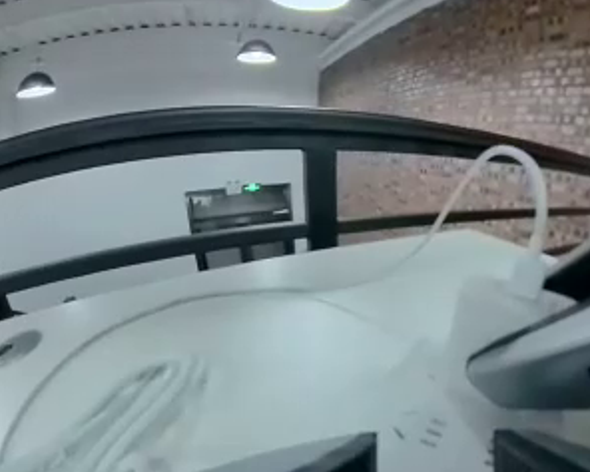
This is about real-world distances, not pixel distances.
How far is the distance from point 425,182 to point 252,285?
2.571 metres

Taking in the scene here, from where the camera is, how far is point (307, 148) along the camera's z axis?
1.942 ft

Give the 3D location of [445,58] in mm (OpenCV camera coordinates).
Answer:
(1112, -1547, 2169)

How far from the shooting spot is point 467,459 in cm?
9.0

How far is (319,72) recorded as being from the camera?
16.327 feet

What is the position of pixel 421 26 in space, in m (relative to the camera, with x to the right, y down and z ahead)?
(0.989, -2.011, 2.424)

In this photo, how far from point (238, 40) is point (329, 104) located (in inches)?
67.47

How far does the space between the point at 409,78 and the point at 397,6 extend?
0.787 metres

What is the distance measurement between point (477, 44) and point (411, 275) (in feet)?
7.860

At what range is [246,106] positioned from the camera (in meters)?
0.557

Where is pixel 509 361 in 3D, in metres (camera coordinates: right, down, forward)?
(0.072, 0.043, 0.079)

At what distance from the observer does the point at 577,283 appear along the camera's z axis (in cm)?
9.5

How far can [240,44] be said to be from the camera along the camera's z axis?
463.4 cm

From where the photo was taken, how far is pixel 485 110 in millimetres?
1823

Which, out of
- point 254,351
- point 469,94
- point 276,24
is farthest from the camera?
point 276,24

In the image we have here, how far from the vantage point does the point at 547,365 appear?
2.55 inches

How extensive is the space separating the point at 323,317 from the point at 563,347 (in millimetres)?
225

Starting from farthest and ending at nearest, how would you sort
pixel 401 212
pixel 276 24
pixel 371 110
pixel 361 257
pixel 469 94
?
pixel 276 24 → pixel 371 110 → pixel 401 212 → pixel 469 94 → pixel 361 257

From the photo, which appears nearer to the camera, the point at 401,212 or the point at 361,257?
the point at 361,257

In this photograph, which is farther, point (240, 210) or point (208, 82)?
point (240, 210)

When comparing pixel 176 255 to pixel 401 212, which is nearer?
pixel 176 255

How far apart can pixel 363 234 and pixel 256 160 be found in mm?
2366

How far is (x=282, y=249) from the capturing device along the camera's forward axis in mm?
5427
